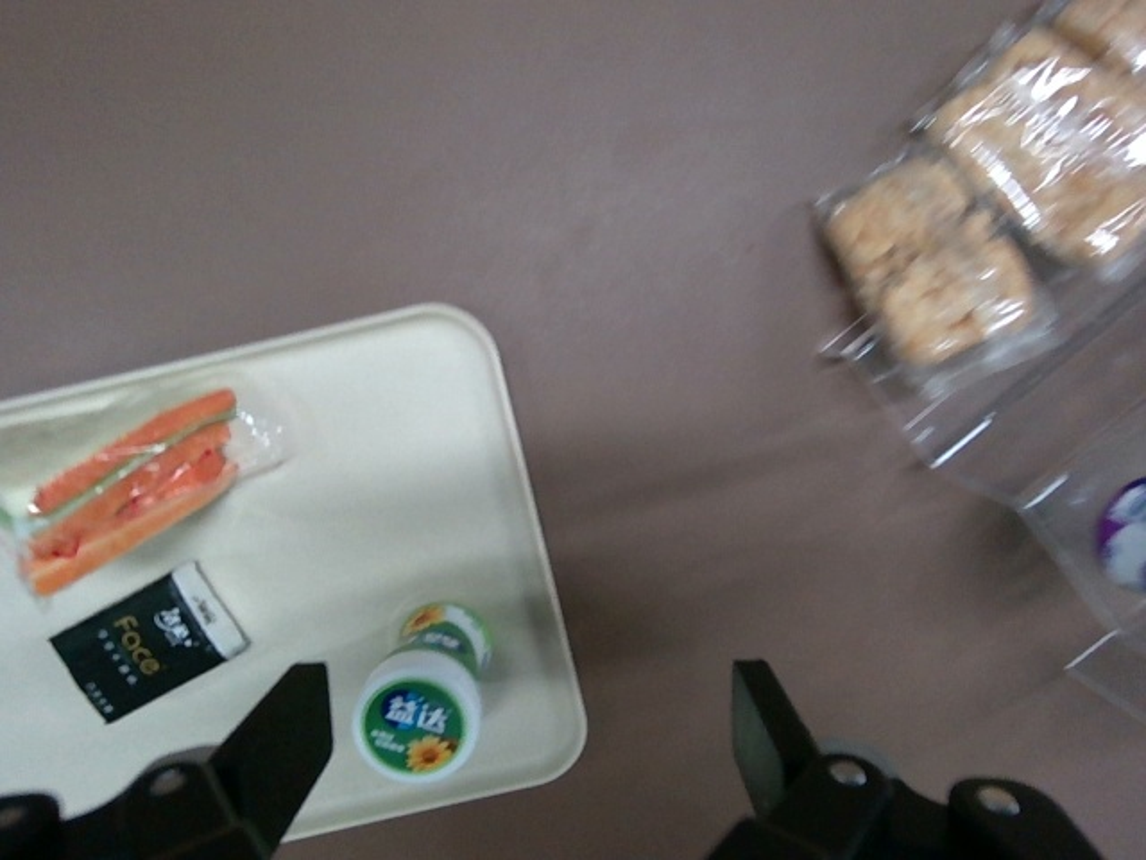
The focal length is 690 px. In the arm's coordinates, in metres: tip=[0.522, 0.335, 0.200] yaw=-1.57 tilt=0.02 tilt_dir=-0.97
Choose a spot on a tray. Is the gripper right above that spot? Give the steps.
Tray: at (396, 509)
Where the gripper would land: (558, 483)
Gap right in the picture ≈ -0.087 m
Gap up in the picture ≈ -0.012 m
Picture right, in the arm's axes = (cos(yaw), sin(yaw)) = (cos(-1.57), sin(-1.57)) = (0.001, -1.000)
Picture up, in the arm's axes = (-sin(yaw), cos(yaw)) = (1.000, 0.001)
Move = gap right × picture right + gap up × picture up = -0.087 × (0.001, -1.000) + (-0.012) × (1.000, 0.001) = (-0.012, 0.087) m
Target = tip + move = (0.522, 0.335) + (-0.012, 0.087) = (0.510, 0.422) m
Distance to move = √((-0.012)² + 0.087²) = 0.088 m
Lined up (within 0.02 m)? 0.088 ≥ 0.02, so no
